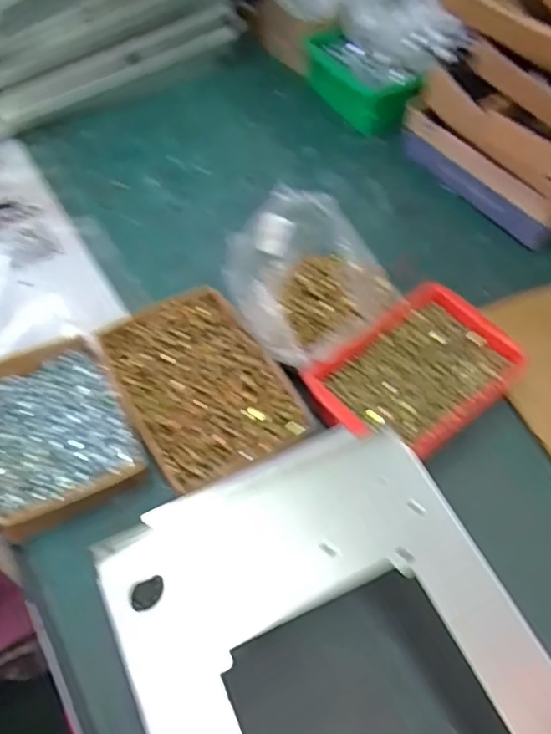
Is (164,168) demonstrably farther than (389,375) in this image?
Yes

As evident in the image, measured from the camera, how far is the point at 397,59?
0.850 meters

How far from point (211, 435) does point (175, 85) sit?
632mm

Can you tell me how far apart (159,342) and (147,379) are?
4.4cm

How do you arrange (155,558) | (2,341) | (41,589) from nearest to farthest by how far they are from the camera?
(155,558)
(41,589)
(2,341)

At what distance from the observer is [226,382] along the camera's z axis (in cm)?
62.0

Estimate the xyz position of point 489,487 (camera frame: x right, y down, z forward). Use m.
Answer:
(0.227, 0.128, 0.642)

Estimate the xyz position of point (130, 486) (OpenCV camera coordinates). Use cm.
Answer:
(-13.0, 10.8, 54.5)

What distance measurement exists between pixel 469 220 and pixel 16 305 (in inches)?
22.80

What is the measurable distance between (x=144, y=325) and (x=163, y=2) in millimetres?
564

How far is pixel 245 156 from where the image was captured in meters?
0.874

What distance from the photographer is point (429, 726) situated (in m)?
0.442

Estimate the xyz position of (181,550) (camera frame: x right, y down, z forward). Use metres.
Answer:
(-0.062, 0.121, 0.398)

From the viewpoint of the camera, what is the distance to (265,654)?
47.7 cm

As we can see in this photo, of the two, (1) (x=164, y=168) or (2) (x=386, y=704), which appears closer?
(2) (x=386, y=704)

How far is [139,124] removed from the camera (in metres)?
0.911

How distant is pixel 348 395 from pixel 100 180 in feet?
1.579

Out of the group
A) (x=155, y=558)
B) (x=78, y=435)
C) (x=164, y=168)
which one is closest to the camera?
(x=155, y=558)

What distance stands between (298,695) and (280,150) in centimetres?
70.7

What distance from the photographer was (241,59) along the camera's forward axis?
3.190 ft

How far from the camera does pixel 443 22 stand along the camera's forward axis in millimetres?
790

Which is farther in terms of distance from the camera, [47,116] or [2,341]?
[47,116]

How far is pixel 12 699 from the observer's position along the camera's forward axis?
3.583 ft
